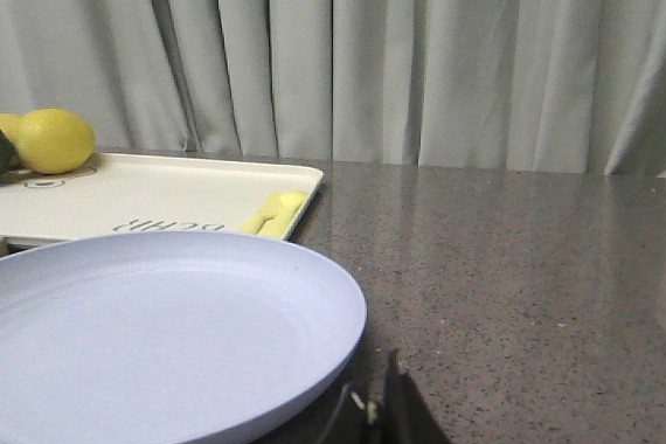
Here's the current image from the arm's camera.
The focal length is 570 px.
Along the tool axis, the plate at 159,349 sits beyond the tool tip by 172 millimeters.
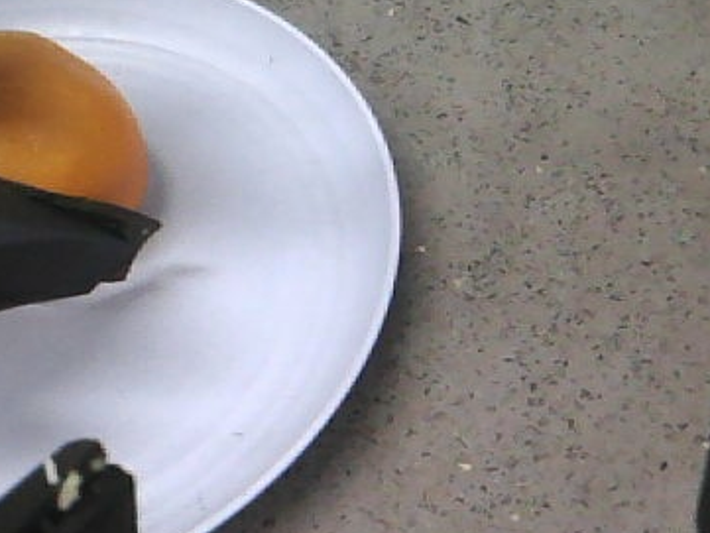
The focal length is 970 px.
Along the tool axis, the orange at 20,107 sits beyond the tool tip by 152 millimeters.
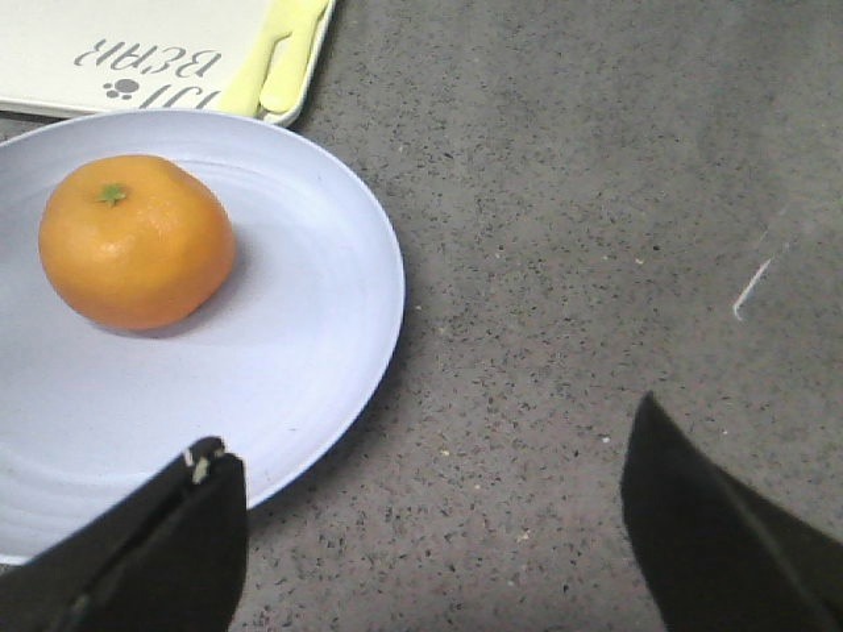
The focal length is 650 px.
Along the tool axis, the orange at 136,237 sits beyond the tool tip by 141 millimeters.
